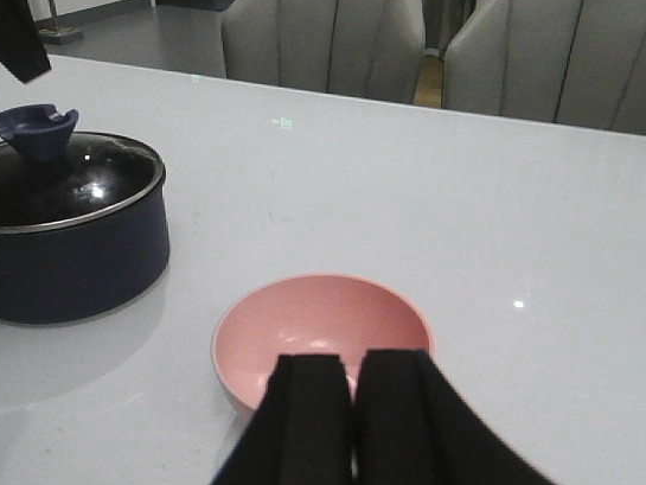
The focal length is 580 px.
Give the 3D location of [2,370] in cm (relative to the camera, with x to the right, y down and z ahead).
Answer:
(-22.1, 8.8, 41.5)

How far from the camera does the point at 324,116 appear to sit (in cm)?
85.2

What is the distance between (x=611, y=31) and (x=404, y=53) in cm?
40.8

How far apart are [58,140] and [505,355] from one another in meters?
0.369

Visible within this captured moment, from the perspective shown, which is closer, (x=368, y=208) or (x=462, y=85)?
(x=368, y=208)

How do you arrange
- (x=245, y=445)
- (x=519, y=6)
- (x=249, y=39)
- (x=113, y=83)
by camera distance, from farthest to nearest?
(x=249, y=39) → (x=519, y=6) → (x=113, y=83) → (x=245, y=445)

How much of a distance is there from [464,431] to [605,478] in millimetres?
318

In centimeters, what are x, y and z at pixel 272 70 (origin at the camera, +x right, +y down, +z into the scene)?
(-12.3, -41.7, 142.0)

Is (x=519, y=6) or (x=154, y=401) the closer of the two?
(x=154, y=401)

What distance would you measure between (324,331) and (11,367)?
219 millimetres

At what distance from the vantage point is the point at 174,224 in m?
0.584

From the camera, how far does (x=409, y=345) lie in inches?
15.17

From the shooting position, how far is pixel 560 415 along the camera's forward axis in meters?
0.384

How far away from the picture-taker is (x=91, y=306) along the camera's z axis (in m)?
0.452

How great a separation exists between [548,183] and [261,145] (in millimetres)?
358

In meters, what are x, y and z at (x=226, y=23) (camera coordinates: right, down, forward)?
(-0.220, -0.504, 1.351)

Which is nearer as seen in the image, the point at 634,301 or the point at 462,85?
the point at 634,301

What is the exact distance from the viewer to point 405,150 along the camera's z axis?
0.753m

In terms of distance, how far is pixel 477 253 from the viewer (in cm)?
54.9

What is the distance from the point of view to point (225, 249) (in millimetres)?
548

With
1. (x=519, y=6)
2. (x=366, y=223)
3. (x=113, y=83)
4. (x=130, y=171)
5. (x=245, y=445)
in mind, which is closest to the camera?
(x=245, y=445)

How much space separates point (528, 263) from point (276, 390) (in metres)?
0.477

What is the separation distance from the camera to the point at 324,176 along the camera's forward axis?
2.247ft
